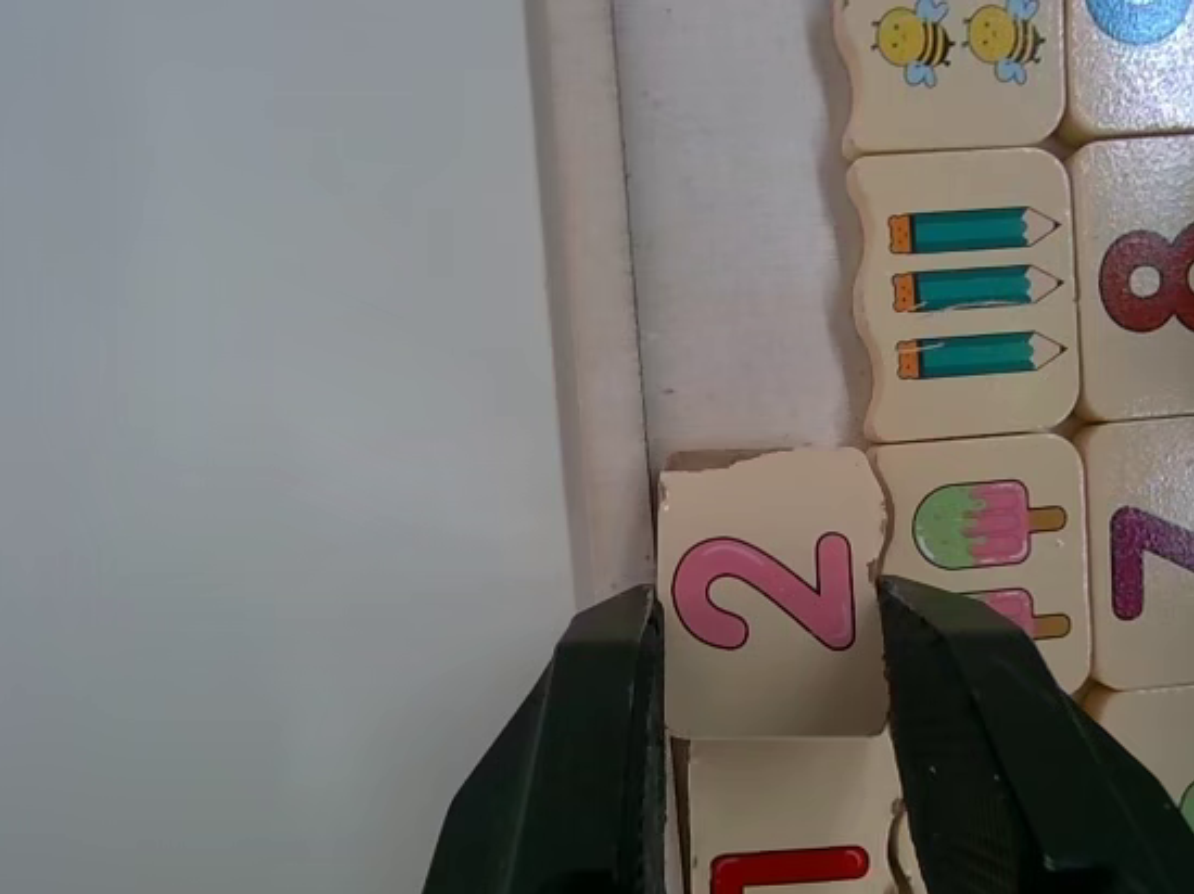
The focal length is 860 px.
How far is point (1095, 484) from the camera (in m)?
0.112
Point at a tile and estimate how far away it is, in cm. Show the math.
Position in the image: (1184, 326)
Edge pixels: (1174, 138), (1187, 413)
Size in pixels = sqrt((1187 - 1174)**2 + (413 - 138)**2) = 275 px
Physical size ~ 3.5 cm
Depth = focal length * physical size / size in pixels = 860 * 3.5 / 275 = 10.9 cm
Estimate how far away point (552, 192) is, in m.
0.106
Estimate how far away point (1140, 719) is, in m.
0.115
